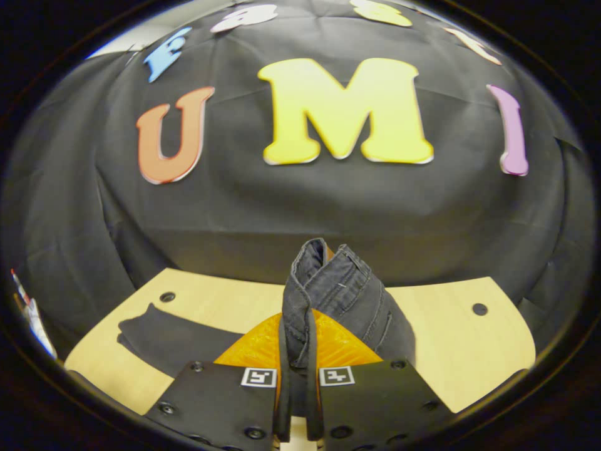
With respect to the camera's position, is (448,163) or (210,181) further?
(210,181)

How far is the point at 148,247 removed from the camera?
0.554 meters

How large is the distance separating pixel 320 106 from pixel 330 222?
28.8 centimetres

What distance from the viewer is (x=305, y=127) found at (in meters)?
0.374

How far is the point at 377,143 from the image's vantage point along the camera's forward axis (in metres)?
0.354

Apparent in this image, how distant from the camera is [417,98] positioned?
29.1 centimetres

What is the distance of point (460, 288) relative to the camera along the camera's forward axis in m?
0.416

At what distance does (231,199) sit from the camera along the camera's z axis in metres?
0.450

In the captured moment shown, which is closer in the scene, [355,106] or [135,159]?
[355,106]

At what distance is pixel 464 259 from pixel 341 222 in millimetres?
408

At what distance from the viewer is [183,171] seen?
0.450 metres

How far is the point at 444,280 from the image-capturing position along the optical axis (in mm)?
476

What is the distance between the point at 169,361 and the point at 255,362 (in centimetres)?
38.7

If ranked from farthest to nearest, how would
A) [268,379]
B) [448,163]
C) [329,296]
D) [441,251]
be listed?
[441,251] > [448,163] > [329,296] > [268,379]

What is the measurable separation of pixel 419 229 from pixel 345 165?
235 millimetres

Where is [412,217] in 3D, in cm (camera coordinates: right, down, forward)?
(24.8, -2.3, 39.2)

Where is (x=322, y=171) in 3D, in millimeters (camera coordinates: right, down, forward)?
(47, -128, 401)
